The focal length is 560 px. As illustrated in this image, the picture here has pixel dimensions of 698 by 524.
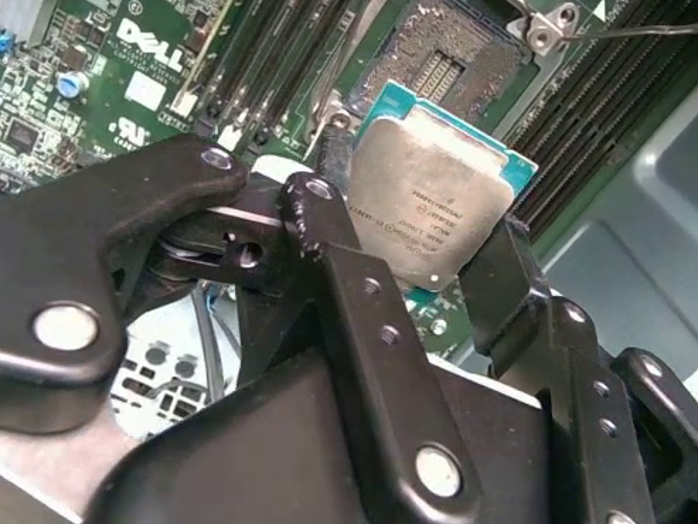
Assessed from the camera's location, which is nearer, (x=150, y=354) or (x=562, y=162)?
(x=562, y=162)

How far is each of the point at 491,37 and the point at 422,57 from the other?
2.8 cm

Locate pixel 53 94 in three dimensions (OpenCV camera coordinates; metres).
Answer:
(-0.120, -0.068, 0.228)

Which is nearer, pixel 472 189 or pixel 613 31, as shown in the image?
pixel 472 189

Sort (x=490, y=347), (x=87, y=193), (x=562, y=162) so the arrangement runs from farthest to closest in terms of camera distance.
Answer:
(x=562, y=162)
(x=490, y=347)
(x=87, y=193)

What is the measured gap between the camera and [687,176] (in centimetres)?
20.8

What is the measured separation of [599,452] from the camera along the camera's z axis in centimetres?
7.9

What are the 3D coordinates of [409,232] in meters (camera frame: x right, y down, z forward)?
(0.016, -0.008, 0.146)

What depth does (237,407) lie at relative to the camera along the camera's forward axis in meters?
0.07

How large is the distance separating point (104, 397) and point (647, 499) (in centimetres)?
7.0

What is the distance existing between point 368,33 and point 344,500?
18.7cm

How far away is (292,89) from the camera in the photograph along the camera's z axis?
221 millimetres

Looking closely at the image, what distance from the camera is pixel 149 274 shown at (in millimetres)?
100

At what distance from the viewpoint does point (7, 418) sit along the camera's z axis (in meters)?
0.06

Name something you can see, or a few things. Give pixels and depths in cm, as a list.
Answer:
- cpu (436, 208): 14.2 cm

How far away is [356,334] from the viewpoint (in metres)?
0.08

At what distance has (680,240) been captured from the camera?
0.19 metres
